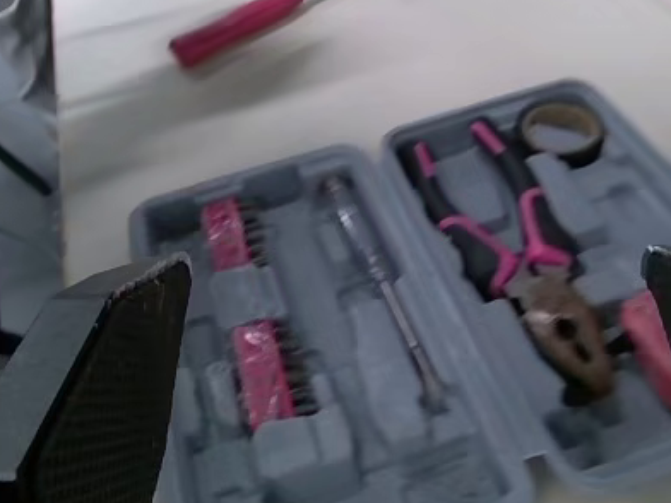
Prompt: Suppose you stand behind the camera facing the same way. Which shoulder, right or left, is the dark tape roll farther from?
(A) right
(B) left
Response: B

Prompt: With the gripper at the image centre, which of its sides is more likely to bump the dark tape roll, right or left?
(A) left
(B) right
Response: B

